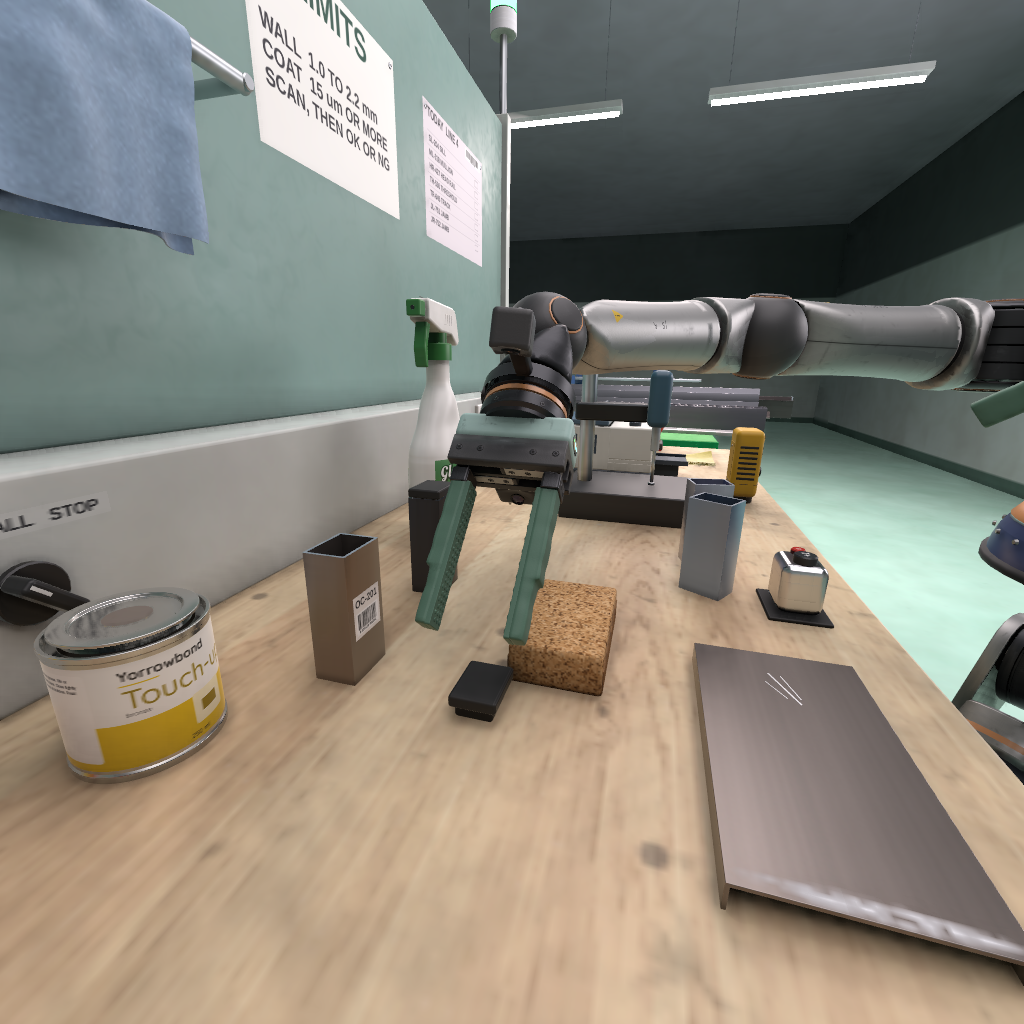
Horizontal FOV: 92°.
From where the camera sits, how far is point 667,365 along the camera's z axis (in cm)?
46.6

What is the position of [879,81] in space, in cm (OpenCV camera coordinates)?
(223.6, -261.9, 300.9)

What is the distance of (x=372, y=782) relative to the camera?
0.250 metres

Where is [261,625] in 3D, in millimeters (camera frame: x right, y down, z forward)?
(-201, 91, 397)

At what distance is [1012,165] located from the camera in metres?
4.882

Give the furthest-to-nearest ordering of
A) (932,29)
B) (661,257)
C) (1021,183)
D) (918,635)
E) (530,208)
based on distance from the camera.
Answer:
1. (661,257)
2. (530,208)
3. (1021,183)
4. (932,29)
5. (918,635)

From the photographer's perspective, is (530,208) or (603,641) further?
(530,208)

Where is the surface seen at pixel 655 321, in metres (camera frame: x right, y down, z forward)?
(0.123, -0.164, 0.425)

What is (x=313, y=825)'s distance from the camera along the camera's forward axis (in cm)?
22.6

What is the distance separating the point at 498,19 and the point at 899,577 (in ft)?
9.774

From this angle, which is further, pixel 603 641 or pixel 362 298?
pixel 362 298

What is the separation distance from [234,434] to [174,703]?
0.267m

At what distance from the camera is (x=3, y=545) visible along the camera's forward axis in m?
0.280

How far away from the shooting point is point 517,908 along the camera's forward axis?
193mm

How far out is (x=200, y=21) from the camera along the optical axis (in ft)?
1.451

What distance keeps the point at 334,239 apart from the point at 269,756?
2.054ft

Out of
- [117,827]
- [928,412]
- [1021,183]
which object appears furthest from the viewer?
[928,412]

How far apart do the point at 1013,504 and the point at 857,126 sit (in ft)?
14.847

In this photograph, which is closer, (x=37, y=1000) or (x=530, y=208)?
(x=37, y=1000)

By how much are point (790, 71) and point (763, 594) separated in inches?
247.70

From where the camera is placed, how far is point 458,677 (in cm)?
33.5

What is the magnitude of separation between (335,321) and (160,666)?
0.537m

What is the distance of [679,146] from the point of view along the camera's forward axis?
6148 mm
